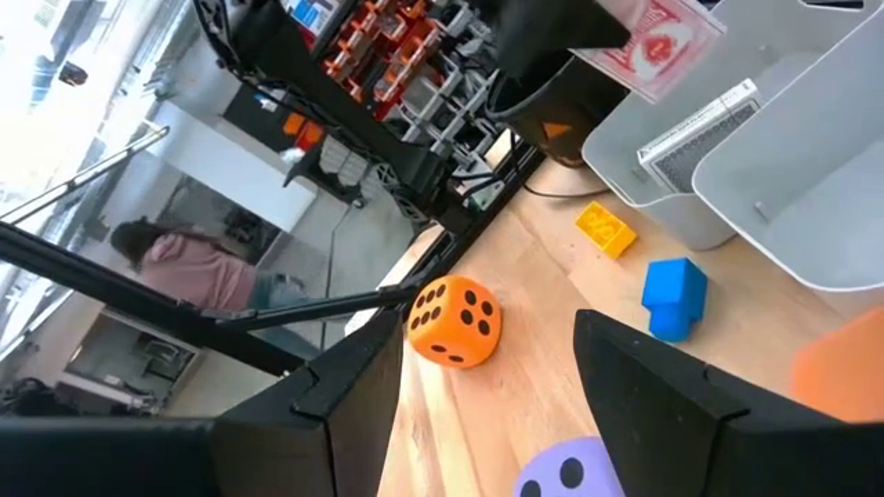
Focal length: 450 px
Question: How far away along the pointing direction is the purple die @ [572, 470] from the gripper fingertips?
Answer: 0.101 m

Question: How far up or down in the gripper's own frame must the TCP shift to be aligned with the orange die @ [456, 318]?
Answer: down 0.176 m

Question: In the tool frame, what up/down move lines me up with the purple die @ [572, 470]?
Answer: down 0.155 m

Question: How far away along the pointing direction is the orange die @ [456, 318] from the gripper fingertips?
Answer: 0.320 m

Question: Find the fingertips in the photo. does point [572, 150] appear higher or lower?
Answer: higher

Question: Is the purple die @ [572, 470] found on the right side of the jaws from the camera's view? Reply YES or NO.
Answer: YES

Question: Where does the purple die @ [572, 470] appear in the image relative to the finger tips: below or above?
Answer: below

